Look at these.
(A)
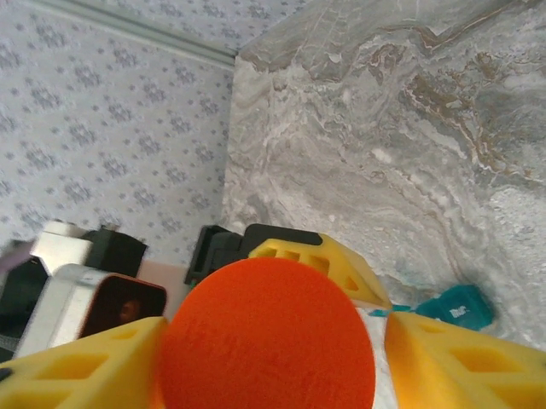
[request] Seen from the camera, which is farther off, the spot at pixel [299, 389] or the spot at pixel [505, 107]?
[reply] In this photo, of the spot at pixel [299, 389] and the spot at pixel [505, 107], the more distant one is the spot at pixel [505, 107].
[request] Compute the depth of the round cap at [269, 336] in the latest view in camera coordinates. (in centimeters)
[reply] The camera sees the round cap at [269, 336] in the latest view at a depth of 7.4 centimetres.
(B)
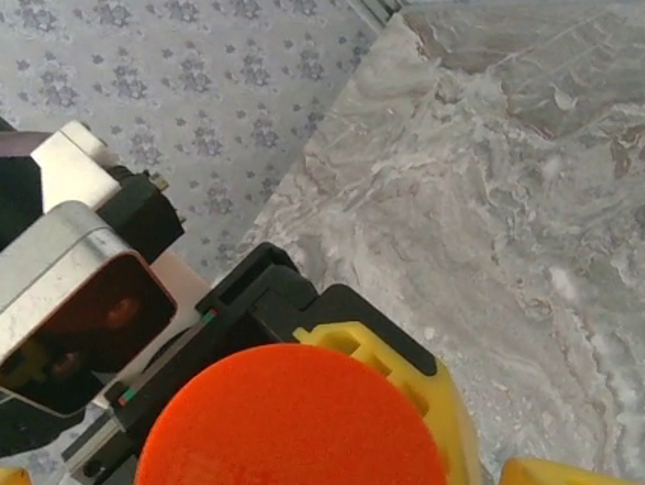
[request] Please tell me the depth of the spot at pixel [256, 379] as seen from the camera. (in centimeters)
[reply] Along the camera's viewing axis, the spot at pixel [256, 379] is 9.4 centimetres out.
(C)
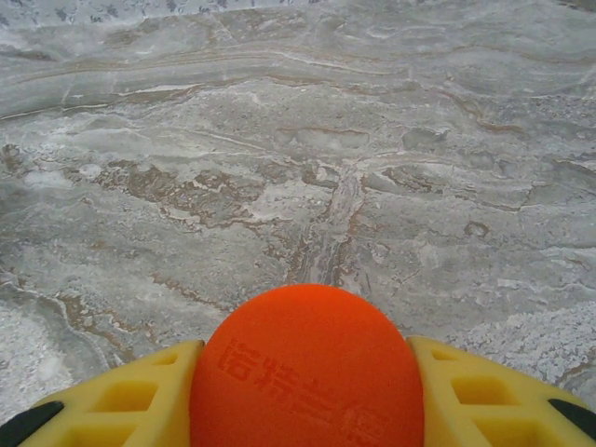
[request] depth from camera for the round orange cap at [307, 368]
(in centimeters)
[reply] The camera sees the round orange cap at [307, 368] at a depth of 7.3 centimetres.
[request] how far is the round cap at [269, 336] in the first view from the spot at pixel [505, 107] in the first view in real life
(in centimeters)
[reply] The straight-line distance between the spot at pixel [505, 107] in the first view and the round cap at [269, 336] in the first view is 33.0 centimetres.
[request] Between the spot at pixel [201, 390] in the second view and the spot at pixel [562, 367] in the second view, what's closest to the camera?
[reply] Weighing the spot at pixel [201, 390] in the second view against the spot at pixel [562, 367] in the second view for camera distance, the nearer is the spot at pixel [201, 390] in the second view.
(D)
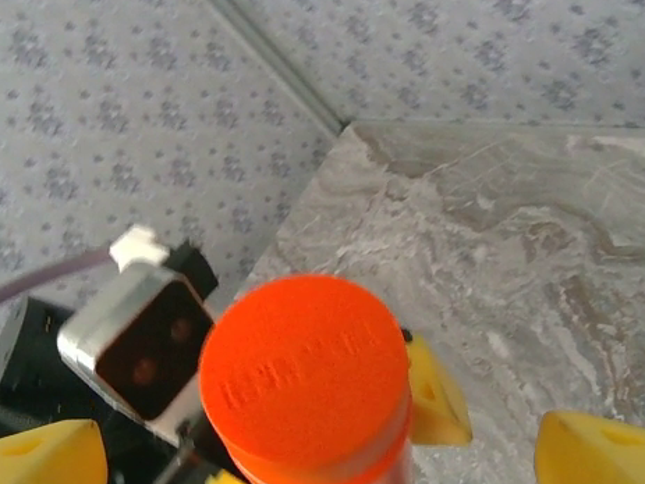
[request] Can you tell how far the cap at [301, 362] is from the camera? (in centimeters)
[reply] The z-distance from the camera to the cap at [301, 362] is 12.7 centimetres.
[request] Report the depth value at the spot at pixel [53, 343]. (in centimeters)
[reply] The scene depth at the spot at pixel [53, 343] is 24.8 centimetres.
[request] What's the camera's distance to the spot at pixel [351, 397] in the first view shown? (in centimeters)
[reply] The spot at pixel [351, 397] in the first view shown appears at a camera distance of 7.0 centimetres.
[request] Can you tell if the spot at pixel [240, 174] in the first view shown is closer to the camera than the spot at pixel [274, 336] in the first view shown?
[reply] No
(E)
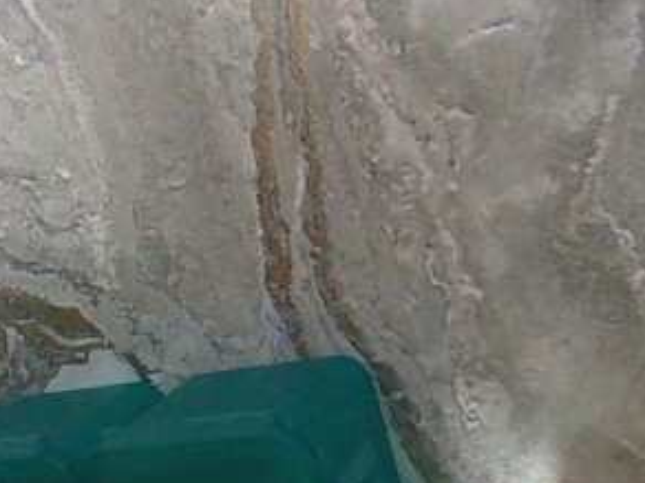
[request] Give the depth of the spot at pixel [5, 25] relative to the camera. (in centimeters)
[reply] By my estimate, the spot at pixel [5, 25] is 11.2 centimetres from the camera.
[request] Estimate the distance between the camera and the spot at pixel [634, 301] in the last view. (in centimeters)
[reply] The spot at pixel [634, 301] in the last view lies at roughly 9.1 centimetres from the camera.
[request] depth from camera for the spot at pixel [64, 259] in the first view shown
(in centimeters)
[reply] The camera sees the spot at pixel [64, 259] in the first view shown at a depth of 13.2 centimetres.
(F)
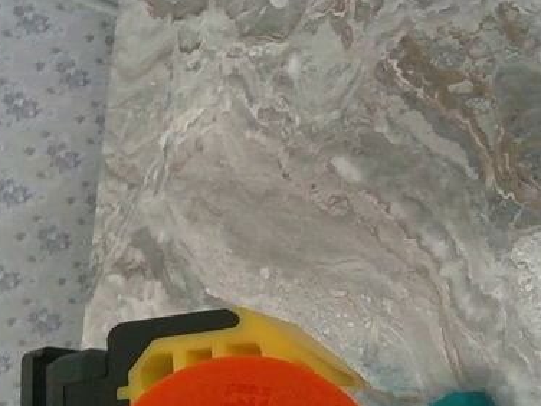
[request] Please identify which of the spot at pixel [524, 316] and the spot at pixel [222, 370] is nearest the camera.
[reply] Between the spot at pixel [524, 316] and the spot at pixel [222, 370], the one closer to the camera is the spot at pixel [222, 370].
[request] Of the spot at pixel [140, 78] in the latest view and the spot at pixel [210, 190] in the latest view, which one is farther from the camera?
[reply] Between the spot at pixel [140, 78] in the latest view and the spot at pixel [210, 190] in the latest view, the one that lies farther from the camera is the spot at pixel [140, 78] in the latest view.
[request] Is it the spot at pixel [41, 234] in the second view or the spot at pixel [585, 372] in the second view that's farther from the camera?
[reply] Between the spot at pixel [41, 234] in the second view and the spot at pixel [585, 372] in the second view, the object deeper in the scene is the spot at pixel [585, 372] in the second view.
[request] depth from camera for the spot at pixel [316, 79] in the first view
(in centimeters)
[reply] The camera is separated from the spot at pixel [316, 79] in the first view by 52.1 centimetres.
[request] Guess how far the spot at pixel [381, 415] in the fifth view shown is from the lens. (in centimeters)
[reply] Seen from the camera, the spot at pixel [381, 415] in the fifth view shown lies at a depth of 10.1 centimetres.
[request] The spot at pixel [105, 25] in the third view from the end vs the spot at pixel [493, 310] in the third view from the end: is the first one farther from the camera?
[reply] Yes
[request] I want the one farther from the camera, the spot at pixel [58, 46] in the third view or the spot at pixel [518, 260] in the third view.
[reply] Comparing the spot at pixel [518, 260] in the third view and the spot at pixel [58, 46] in the third view, the more distant object is the spot at pixel [58, 46] in the third view.
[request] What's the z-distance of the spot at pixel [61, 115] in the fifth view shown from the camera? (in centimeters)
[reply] The camera is separated from the spot at pixel [61, 115] in the fifth view shown by 11.2 centimetres.
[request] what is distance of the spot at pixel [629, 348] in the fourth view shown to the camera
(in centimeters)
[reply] The estimated depth of the spot at pixel [629, 348] in the fourth view shown from the camera is 44.7 centimetres.
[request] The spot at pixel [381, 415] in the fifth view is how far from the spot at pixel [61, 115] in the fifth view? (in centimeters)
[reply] Going straight from the spot at pixel [61, 115] in the fifth view to the spot at pixel [381, 415] in the fifth view covers 5.6 centimetres.
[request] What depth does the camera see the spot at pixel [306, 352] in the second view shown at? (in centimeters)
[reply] The photo places the spot at pixel [306, 352] in the second view shown at a depth of 9.7 centimetres.
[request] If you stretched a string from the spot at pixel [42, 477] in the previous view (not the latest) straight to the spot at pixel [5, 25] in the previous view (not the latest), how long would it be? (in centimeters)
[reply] A string stretched from the spot at pixel [42, 477] in the previous view (not the latest) to the spot at pixel [5, 25] in the previous view (not the latest) would measure 5.8 centimetres.
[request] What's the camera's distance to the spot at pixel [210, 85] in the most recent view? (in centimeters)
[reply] The depth of the spot at pixel [210, 85] in the most recent view is 56.7 centimetres.
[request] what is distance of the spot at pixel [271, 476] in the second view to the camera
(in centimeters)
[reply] The range from the camera to the spot at pixel [271, 476] in the second view is 8.8 centimetres.
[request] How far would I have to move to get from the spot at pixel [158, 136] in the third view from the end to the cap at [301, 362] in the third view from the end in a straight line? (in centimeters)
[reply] The direct distance between the spot at pixel [158, 136] in the third view from the end and the cap at [301, 362] in the third view from the end works out to 72.9 centimetres.
